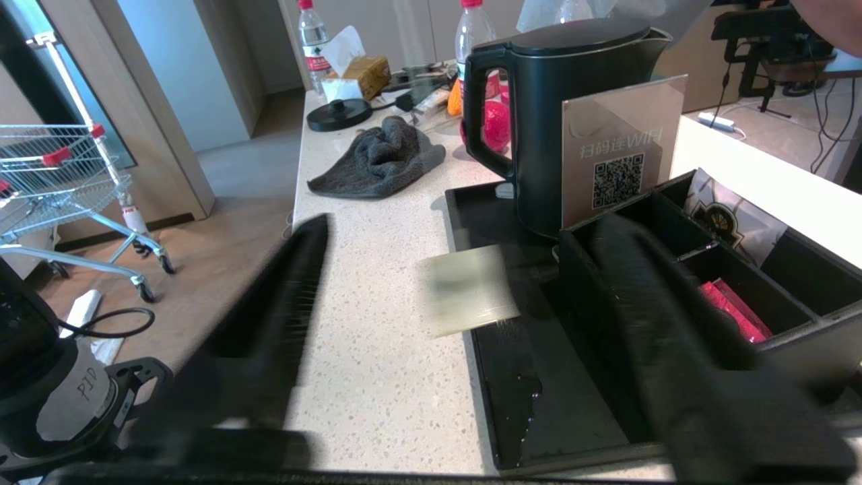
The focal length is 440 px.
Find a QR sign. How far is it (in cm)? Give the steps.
Position in the image: (617, 174)
Edges: (593, 186), (642, 175)
Span in pixels = √((642 − 593)² + (186 − 175)²) = 50 px
Physical span ≈ 4.7 cm
Depth = focal length × physical span ÷ span in pixels = 440 × 4.7 ÷ 50 = 41.4 cm
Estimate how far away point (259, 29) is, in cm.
392.5
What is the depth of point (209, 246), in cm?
217.6
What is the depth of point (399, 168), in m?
0.660
